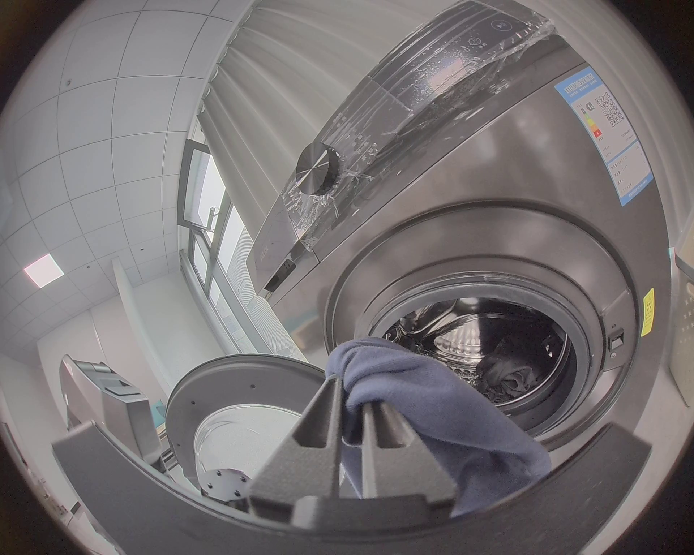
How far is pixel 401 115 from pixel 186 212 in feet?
10.077

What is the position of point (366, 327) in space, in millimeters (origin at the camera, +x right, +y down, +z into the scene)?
(28, 72, 259)

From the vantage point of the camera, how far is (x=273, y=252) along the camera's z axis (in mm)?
290

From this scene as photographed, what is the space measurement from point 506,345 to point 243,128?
1612 mm

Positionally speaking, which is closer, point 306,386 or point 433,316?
point 306,386

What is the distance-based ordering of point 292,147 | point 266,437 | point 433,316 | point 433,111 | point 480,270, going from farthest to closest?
point 292,147, point 433,316, point 266,437, point 480,270, point 433,111

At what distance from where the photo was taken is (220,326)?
9.126 ft

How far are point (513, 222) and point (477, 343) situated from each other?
46.1 cm

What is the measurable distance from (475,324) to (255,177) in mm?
1290

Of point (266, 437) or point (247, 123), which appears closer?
point (266, 437)

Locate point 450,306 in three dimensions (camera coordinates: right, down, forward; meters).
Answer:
(0.276, 0.081, 0.461)

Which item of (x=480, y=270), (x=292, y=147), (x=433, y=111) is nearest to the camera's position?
(x=433, y=111)

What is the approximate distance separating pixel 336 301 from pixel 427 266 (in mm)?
138

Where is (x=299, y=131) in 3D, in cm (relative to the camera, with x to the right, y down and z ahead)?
(-22.7, -69.1, 73.6)

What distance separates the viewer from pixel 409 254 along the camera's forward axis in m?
0.186

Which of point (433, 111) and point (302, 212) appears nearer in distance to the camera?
point (433, 111)

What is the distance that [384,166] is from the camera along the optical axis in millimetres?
154

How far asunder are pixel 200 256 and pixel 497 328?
3.645 m

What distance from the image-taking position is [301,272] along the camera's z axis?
0.904 feet

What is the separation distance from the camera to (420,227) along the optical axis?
0.166 metres

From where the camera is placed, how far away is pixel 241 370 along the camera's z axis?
0.265 metres

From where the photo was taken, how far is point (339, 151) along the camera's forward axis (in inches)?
6.75

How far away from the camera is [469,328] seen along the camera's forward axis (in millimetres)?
453
